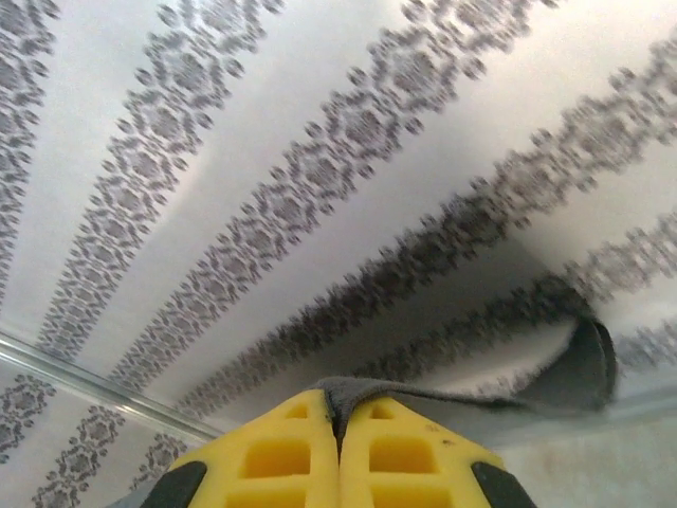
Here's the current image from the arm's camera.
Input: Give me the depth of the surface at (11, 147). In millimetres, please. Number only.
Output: 421
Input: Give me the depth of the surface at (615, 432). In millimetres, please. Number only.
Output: 504
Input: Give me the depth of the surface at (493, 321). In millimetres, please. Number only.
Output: 475
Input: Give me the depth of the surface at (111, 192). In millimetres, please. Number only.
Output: 440
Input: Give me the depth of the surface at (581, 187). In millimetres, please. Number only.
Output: 337
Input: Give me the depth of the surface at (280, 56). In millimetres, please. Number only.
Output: 309
